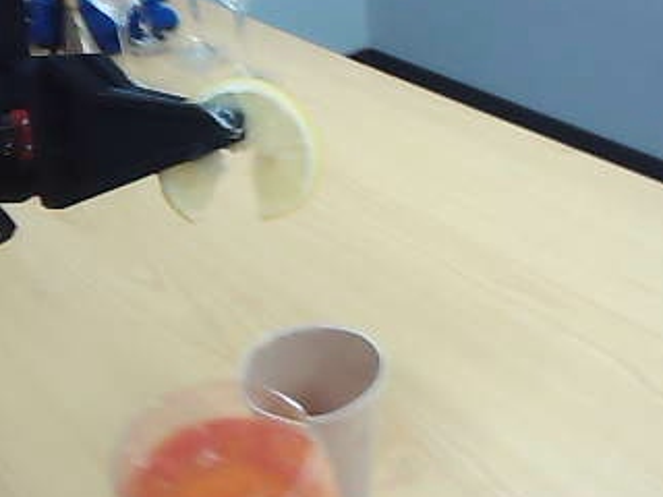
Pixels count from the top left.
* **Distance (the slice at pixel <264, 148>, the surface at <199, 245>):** 37.6 cm.
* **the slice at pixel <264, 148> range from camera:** 39.3 cm.
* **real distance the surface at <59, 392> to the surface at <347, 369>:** 22.2 cm.
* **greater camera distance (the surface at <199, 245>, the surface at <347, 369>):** The surface at <199, 245>.
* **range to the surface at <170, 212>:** 80.5 cm.
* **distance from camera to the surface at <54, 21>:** 106.1 cm.
